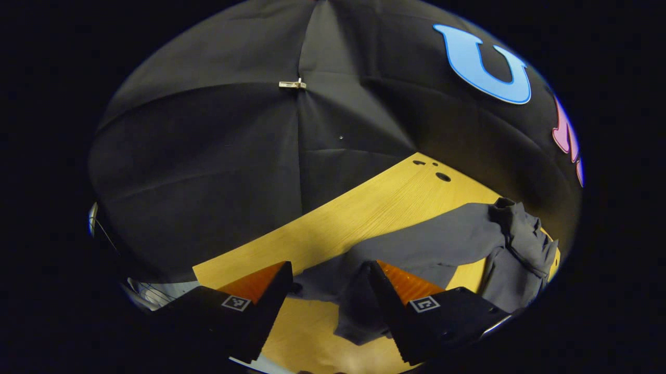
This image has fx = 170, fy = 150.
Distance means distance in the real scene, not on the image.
### How far is the spot at pixel (473,192) to the spot at pixel (345,93)?
582 millimeters

### Which of the two, the spot at pixel (345,93) or the spot at pixel (447,294), is further from the camera?
The spot at pixel (345,93)

### is the camera less than 330 millimeters away from the spot at pixel (312,152)
Write 1 for yes and 0 for no.
0

### How much farther from the camera is the spot at pixel (473,192) than the spot at pixel (452,208)?
71 millimeters

### Give an estimate of the distance between the spot at pixel (312,152) and the spot at pixel (287,105).
223 millimeters

### Please determine how far apart the spot at pixel (204,248) and the spot at pixel (447,294) are.
731 millimeters

### Quick one: depth of the spot at pixel (204,248)?
476 millimeters

### The spot at pixel (287,105) is how far from the camera?
481 millimeters

